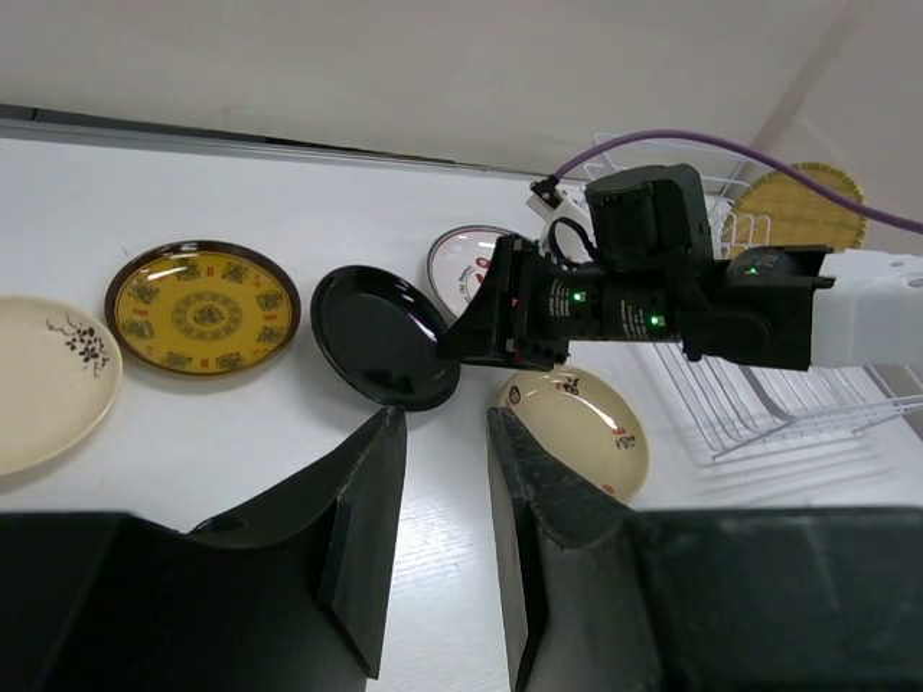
A card covers exactly one half of the image, left or right. Which half must it be if the small cream plate at pixel <59, 353> is hidden?
left

Which side of centre, left or right, is the only one the yellow patterned plate at pixel <204, 309> is absent from?
right

